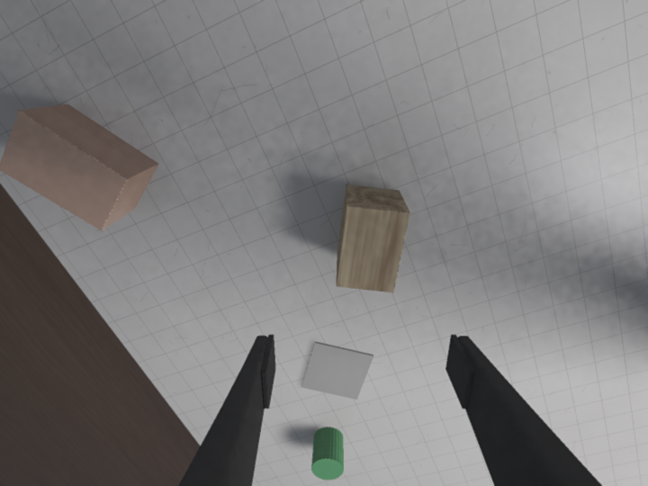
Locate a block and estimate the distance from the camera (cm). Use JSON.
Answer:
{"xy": [371, 238], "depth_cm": 20.8}

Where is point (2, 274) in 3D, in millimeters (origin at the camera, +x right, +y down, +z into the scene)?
(-929, 90, 1098)

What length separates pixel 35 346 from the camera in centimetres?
120.3

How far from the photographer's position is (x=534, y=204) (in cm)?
24.0

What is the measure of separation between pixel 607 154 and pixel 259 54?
0.212 m

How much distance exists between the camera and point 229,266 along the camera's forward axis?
26.8 cm

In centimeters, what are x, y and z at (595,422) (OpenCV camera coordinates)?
(22.3, 14.8, 31.3)

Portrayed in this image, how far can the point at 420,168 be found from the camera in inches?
9.22

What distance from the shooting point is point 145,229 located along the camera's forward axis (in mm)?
259

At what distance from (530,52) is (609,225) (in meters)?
0.122

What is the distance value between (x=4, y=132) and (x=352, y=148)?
216 mm

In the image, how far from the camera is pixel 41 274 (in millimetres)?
1093

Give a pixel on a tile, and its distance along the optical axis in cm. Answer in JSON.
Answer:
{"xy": [337, 370], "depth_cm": 30.0}

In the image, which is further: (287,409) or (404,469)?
(404,469)

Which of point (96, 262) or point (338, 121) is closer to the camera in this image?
point (338, 121)

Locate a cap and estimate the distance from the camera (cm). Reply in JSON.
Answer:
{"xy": [328, 454], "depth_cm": 30.5}

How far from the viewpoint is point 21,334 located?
46.70 inches

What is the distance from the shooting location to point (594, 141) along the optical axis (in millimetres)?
223

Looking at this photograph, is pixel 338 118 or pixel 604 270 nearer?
pixel 338 118

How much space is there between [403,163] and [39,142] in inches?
7.90
